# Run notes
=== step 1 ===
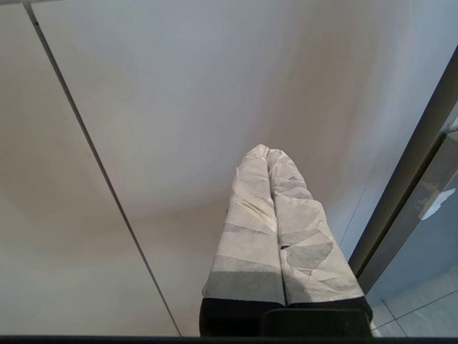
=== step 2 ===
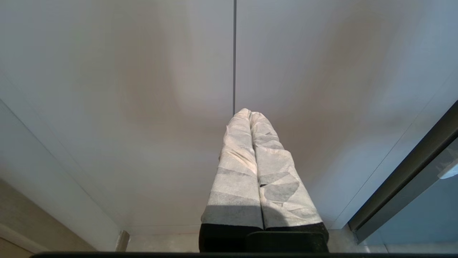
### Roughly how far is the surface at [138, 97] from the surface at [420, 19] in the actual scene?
55.7 cm

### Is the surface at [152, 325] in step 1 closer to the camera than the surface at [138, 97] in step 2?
no

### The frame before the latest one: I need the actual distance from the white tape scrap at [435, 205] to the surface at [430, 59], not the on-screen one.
31.3 cm

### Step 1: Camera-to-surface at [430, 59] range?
44.9 cm

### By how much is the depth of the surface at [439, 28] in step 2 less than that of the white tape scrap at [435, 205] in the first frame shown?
19.9 cm

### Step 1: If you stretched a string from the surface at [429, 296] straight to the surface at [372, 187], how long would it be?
80.6 cm

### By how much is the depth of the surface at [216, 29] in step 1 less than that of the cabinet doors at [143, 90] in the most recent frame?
17.3 cm

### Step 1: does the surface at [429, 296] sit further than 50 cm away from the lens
yes

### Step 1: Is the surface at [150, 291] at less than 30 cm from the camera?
no

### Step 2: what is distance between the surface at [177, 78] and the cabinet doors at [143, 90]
8.0 cm

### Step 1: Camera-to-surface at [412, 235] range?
70.7 cm

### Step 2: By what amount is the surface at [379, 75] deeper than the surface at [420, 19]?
7.9 cm

